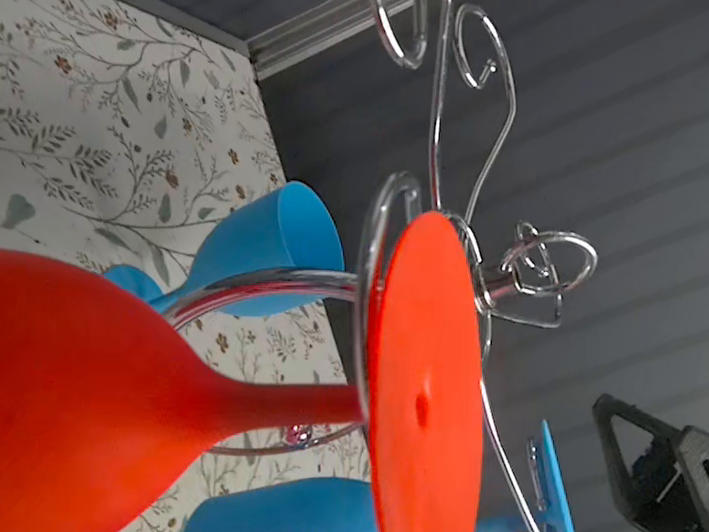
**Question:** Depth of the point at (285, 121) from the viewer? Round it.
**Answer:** 37 inches, roughly.

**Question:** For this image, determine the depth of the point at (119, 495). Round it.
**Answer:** I'd estimate 6 inches.

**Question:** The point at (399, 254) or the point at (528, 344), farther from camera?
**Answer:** That would be the point at (528, 344).

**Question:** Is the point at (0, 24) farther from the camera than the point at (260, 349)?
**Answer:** No

